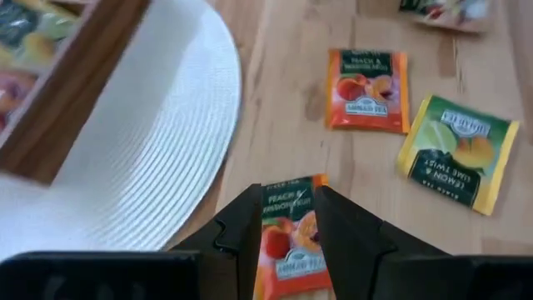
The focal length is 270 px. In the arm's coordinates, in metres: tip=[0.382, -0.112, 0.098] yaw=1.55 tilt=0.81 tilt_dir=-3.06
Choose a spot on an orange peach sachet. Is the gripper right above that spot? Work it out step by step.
Orange peach sachet: at (290, 237)
Going straight down, the gripper lands at: (296, 235)
Error right in the image ≈ -0.005 m
Error up in the image ≈ -0.001 m
Image right, in the arm's axes = (cos(yaw), sin(yaw)) = (cos(1.55), sin(1.55)) = (0.021, 1.000)
Image up, in the arm's axes = (-sin(yaw), cos(yaw)) = (-1.000, 0.021)
Move = error right · image right + error up · image up = -0.005 · (0.021, 1.000) + (-0.001) · (-1.000, 0.021) = (0.001, -0.005) m
New position = tip + move = (0.382, -0.112) + (0.001, -0.005) = (0.383, -0.117) m
Length of the move = √(0.001² + (-0.005)²) = 0.005 m
Lined up (within 0.02 m)? 0.005 < 0.02, so yes
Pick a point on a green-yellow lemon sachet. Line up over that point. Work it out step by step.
Green-yellow lemon sachet: at (458, 153)
Going straight down, the gripper lands at: (296, 235)
Error right in the image ≈ 0.117 m
Error up in the image ≈ 0.052 m
Image right, in the arm's axes = (cos(yaw), sin(yaw)) = (cos(1.55), sin(1.55)) = (0.021, 1.000)
Image up, in the arm's axes = (-sin(yaw), cos(yaw)) = (-1.000, 0.021)
Move = error right · image right + error up · image up = 0.117 · (0.021, 1.000) + 0.052 · (-1.000, 0.021) = (-0.050, 0.118) m
New position = tip + move = (0.382, -0.112) + (-0.050, 0.118) = (0.332, 0.006) m
Length of the move = √((-0.050)² + 0.118²) = 0.128 m
Lined up already (within 0.02 m)? 0.128 ≥ 0.02, so no
